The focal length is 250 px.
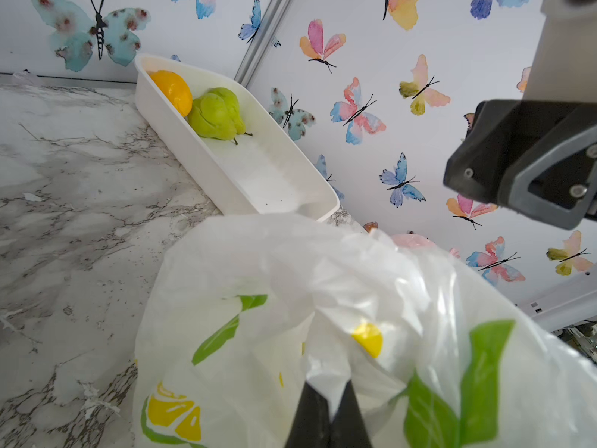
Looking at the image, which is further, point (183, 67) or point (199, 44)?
point (199, 44)

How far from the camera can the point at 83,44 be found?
397mm

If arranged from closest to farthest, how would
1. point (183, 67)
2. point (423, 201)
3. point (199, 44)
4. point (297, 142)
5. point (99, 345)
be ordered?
point (99, 345) → point (183, 67) → point (199, 44) → point (423, 201) → point (297, 142)

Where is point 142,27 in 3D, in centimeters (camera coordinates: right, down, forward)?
(-25.3, -30.1, 44.3)

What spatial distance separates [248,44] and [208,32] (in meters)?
0.151

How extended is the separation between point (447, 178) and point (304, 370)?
134 millimetres

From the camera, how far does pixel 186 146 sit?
37.6 centimetres

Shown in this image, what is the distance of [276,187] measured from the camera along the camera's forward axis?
539mm

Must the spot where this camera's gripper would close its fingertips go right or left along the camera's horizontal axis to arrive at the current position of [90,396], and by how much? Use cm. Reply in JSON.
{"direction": "left", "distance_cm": 16.5}

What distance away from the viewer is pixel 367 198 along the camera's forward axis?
73.9 cm

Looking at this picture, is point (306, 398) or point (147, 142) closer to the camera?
point (306, 398)

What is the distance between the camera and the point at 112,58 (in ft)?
1.446

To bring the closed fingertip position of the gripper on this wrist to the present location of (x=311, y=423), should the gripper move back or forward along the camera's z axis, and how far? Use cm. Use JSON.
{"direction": "back", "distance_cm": 3.1}

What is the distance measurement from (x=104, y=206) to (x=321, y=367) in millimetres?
320

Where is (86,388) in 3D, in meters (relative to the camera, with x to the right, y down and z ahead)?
(-0.160, 0.117, 0.205)

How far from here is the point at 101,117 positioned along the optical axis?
1.231 feet

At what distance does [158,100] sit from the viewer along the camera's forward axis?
1.236 feet

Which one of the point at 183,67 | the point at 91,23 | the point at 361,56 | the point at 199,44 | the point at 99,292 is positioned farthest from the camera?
the point at 361,56

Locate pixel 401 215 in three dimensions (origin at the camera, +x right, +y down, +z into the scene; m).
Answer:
(0.309, -0.021, 0.720)

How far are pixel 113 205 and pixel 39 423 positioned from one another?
19.4 cm

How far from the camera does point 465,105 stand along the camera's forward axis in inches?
22.43

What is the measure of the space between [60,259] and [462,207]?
2.552 feet

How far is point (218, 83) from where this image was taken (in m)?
0.532

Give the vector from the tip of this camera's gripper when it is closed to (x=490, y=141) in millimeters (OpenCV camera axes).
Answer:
(104, -97, 45)

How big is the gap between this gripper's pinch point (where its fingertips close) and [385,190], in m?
0.681

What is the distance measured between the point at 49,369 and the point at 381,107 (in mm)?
709

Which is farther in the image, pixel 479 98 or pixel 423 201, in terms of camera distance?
pixel 423 201
